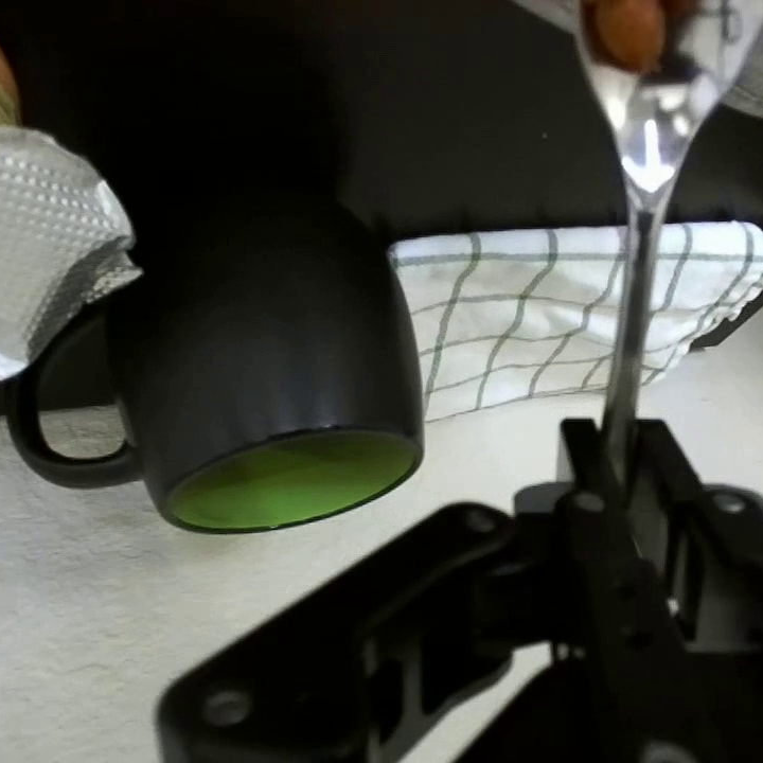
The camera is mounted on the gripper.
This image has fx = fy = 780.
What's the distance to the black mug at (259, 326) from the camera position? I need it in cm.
23.0
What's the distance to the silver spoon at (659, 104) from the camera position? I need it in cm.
13.5
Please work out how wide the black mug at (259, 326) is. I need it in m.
0.133
